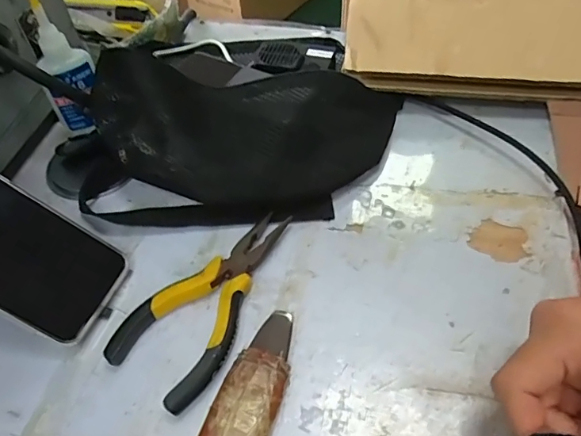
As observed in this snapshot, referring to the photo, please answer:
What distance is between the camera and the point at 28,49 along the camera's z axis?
0.41 metres

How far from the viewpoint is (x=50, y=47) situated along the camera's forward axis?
1.299ft

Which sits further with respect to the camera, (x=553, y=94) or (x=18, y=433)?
(x=553, y=94)

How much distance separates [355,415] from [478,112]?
12.35 inches

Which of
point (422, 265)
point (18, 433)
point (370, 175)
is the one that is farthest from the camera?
point (370, 175)

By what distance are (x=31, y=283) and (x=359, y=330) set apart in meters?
0.22

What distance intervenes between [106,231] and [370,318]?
0.22m

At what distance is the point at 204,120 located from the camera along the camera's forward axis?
1.200 ft

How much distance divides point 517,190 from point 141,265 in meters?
0.31

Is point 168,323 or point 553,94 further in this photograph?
point 553,94

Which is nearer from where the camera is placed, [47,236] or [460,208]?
[47,236]

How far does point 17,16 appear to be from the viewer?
0.40 metres

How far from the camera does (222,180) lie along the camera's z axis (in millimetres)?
364

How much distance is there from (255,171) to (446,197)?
15.8 cm

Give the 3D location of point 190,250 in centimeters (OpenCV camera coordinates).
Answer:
(-7.7, 2.5, 36.6)

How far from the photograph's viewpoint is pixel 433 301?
0.33 metres

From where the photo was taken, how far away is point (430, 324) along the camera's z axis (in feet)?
1.05

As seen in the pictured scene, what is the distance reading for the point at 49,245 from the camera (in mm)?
330

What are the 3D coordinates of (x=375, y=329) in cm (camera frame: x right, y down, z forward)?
(5.7, 7.4, 31.7)

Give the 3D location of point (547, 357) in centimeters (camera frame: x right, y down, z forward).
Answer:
(12.5, 6.8, 23.1)

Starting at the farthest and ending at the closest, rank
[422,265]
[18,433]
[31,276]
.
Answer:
1. [422,265]
2. [31,276]
3. [18,433]

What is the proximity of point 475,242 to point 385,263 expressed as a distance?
0.07 meters

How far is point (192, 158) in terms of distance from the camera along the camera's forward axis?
0.35m
